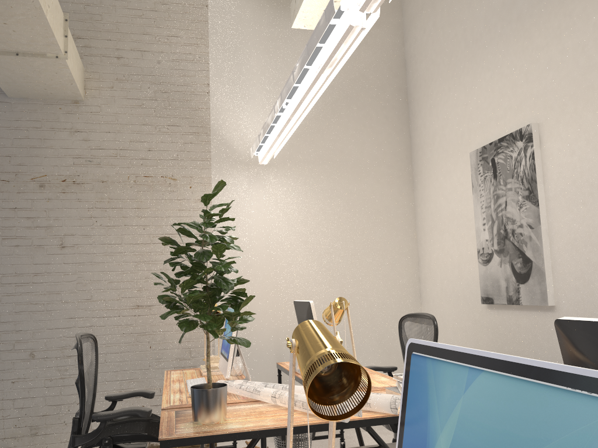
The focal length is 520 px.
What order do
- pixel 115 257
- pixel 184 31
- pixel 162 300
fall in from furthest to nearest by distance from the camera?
1. pixel 184 31
2. pixel 115 257
3. pixel 162 300

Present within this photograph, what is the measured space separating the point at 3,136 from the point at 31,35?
1288mm

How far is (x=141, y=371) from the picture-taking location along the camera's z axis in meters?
4.32

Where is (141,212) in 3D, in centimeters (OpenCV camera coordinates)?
(-137, -17, 448)

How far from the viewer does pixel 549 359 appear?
130 inches

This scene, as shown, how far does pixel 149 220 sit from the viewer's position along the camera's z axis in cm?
449

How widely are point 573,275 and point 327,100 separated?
2.81m

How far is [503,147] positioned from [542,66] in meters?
0.59

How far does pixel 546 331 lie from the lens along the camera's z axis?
332cm

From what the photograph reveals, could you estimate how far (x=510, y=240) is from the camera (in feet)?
11.8

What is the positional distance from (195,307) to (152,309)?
2.35 metres

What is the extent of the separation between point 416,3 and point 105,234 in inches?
143

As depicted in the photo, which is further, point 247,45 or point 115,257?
point 247,45

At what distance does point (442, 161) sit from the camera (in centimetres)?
457

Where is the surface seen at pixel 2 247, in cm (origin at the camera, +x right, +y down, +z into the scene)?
(-240, 13, 419)

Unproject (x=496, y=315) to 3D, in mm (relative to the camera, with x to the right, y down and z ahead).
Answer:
(1463, 623, 3844)

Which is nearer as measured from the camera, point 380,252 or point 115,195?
point 115,195

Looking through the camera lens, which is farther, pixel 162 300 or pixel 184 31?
pixel 184 31

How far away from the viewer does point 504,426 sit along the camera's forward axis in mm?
602

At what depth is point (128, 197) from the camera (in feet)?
14.7

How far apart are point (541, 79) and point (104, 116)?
346 cm

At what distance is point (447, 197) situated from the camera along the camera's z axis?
4.51 meters

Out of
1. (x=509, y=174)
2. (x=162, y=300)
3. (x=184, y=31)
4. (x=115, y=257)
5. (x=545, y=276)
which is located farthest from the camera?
(x=184, y=31)
